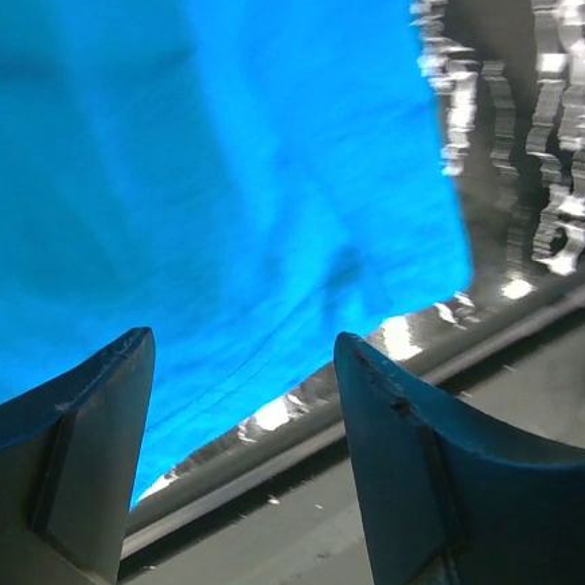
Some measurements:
remaining gripper advance to the blue cloth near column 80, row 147 (cm)?
=> 3.4 centimeters
Lateral offset, tool tip to the blue cloth (cm)?
=> Left: 4.3 centimeters
